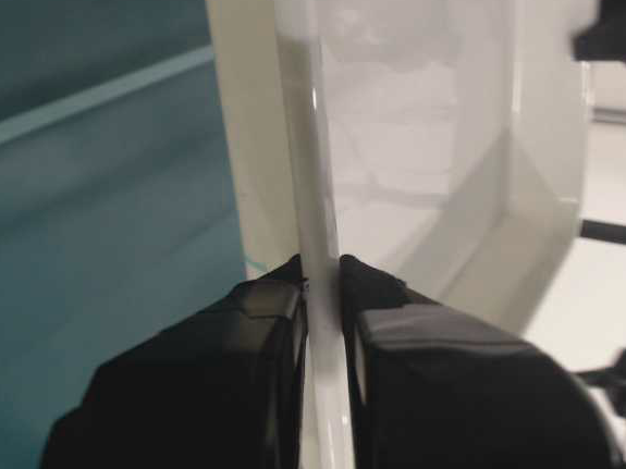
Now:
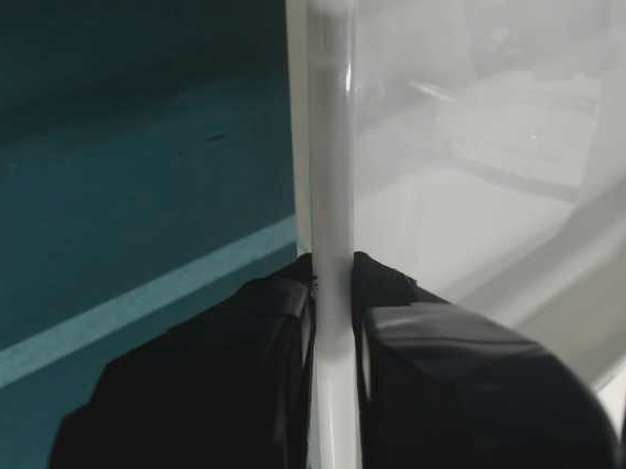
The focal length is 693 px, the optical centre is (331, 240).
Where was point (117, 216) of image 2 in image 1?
out of view
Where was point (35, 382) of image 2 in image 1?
out of view
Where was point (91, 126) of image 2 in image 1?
out of view
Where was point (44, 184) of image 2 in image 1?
out of view
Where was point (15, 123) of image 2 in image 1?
out of view
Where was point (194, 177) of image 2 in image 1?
out of view
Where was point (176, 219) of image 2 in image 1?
out of view
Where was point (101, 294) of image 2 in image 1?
out of view
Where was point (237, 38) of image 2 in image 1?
out of view
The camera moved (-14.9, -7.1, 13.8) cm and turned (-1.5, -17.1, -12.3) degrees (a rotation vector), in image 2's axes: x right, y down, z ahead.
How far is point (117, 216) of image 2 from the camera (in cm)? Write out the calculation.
Same point in image 1: out of view, so can't triangulate
Estimated depth: about 21.4 cm
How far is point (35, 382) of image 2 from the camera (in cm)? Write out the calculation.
Same point in image 1: out of view, so can't triangulate
Estimated depth: about 21.4 cm
